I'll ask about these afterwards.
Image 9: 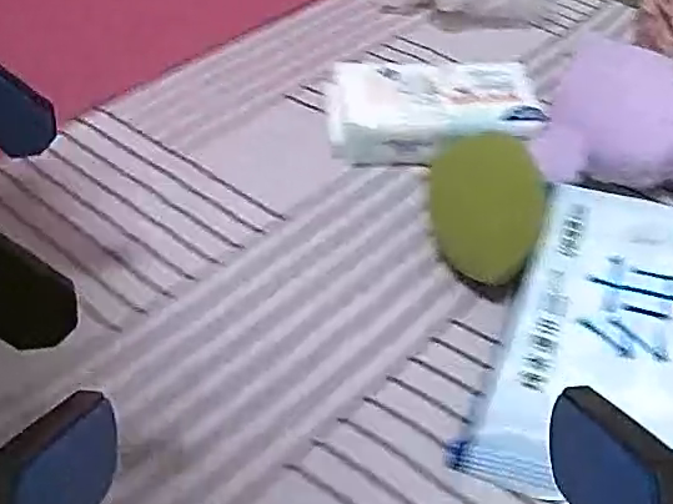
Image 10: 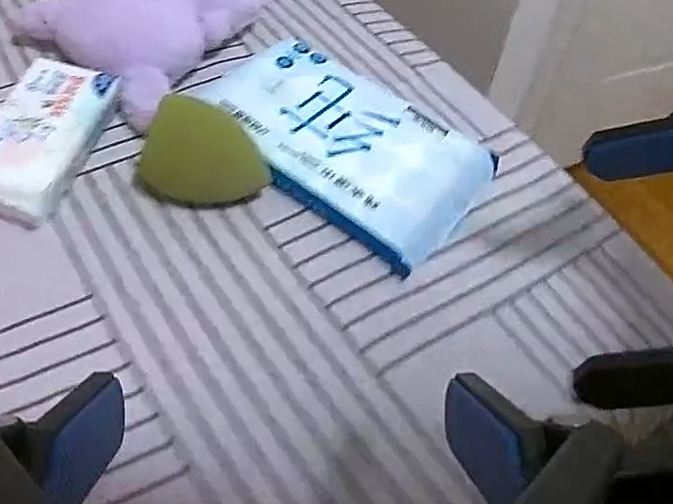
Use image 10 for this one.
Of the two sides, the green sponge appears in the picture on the left.
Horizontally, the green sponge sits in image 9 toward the right.
